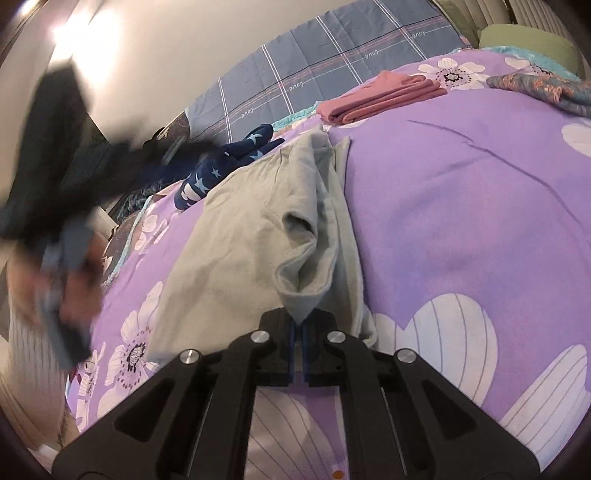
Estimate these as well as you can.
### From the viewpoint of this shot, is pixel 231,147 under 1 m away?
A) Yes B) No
A) Yes

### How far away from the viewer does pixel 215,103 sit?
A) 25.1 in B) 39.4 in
B) 39.4 in

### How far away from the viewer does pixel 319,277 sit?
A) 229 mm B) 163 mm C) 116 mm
C) 116 mm

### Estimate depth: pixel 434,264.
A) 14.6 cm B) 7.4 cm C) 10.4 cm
C) 10.4 cm

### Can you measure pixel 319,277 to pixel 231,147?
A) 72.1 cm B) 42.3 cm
B) 42.3 cm

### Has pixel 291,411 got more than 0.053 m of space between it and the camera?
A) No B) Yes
B) Yes

